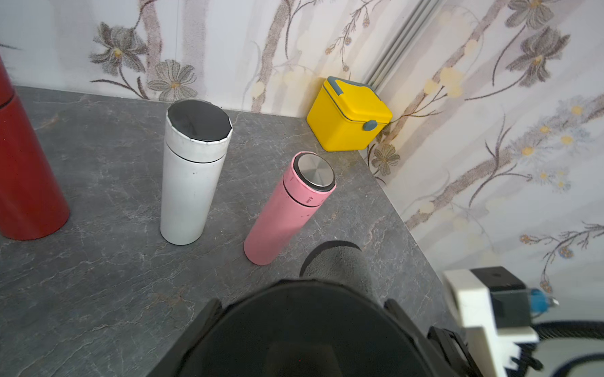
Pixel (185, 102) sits 9.4 inches from the camera.
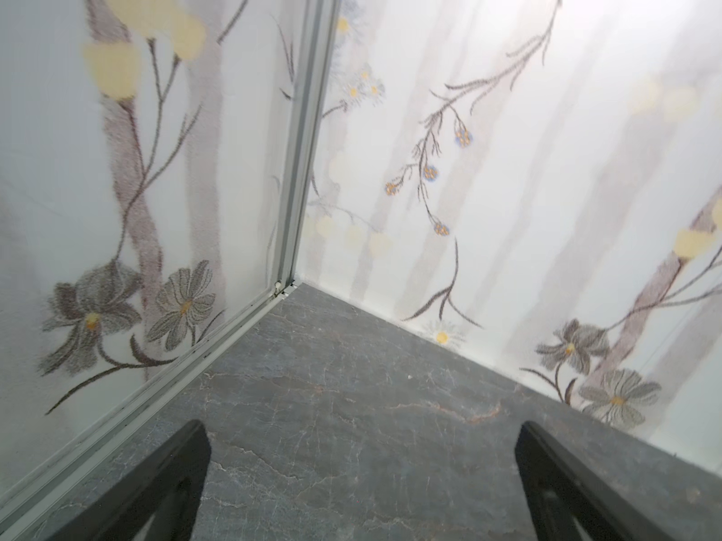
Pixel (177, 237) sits 13.3 inches from the camera.
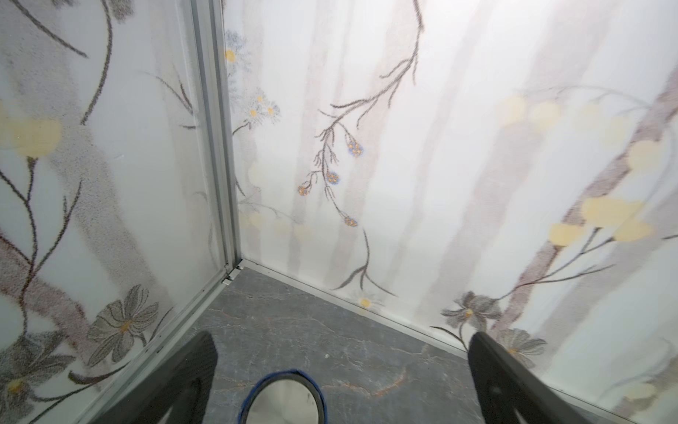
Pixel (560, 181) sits 12.2 inches from the camera.
